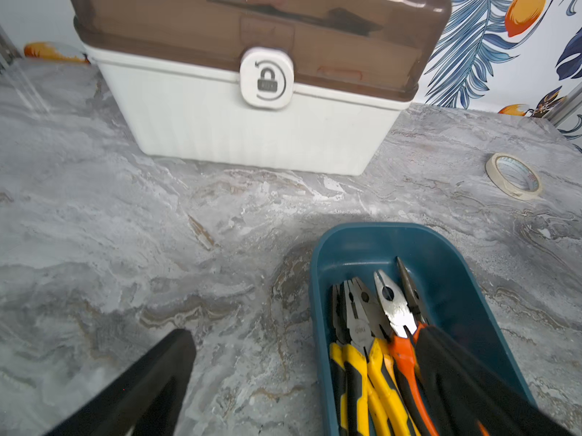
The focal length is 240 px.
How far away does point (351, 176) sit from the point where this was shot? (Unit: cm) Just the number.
36.6
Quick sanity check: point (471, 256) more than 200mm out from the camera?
yep
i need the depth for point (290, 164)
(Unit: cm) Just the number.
33.0
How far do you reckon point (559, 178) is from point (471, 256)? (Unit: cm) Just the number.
34.3
